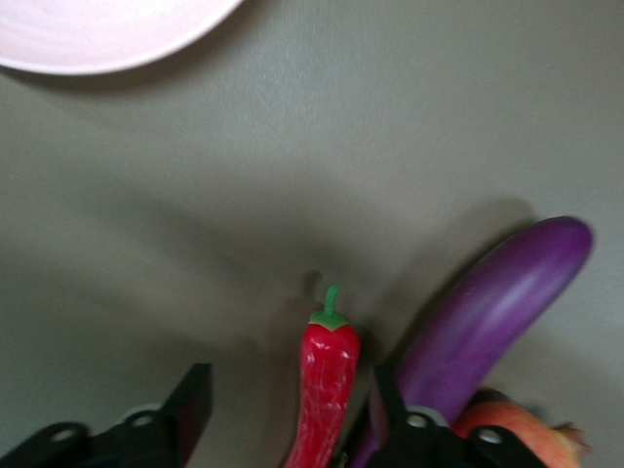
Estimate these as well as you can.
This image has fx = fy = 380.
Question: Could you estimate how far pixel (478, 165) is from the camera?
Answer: Around 20.2 cm.

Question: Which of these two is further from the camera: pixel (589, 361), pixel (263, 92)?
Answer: Pixel (589, 361).

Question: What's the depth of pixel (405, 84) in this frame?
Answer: Around 18.8 cm.

